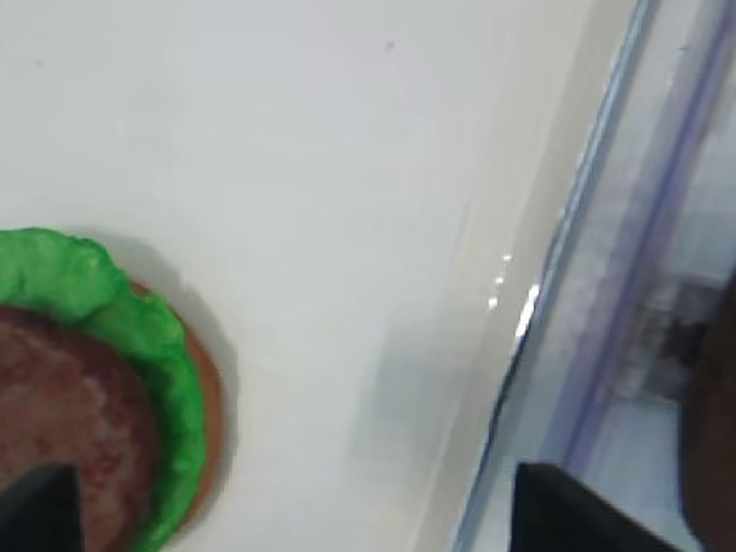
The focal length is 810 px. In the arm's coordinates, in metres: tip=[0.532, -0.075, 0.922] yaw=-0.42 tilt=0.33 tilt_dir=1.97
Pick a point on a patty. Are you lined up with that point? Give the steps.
Patty: at (2, 392)
Going straight down, the gripper lands at: (396, 366)
Gap right in the image ≈ -0.107 m
Gap up in the image ≈ -0.005 m
Image right, in the arm's axes = (cos(yaw), sin(yaw)) = (cos(-0.42), sin(-0.42)) = (0.913, -0.408)
Image up, in the arm's axes = (-sin(yaw), cos(yaw)) = (0.408, 0.913)
Move = gap right * image right + gap up * image up = -0.107 * (0.913, -0.408) + (-0.005) * (0.408, 0.913) = (-0.100, 0.039) m
Goal = tip + move = (0.532, -0.075) + (-0.100, 0.039) = (0.432, -0.036) m
Length of the move = sqrt((-0.100)^2 + 0.039^2) = 0.107 m
Lined up (within 0.02 m)? 0.107 >= 0.02, so no
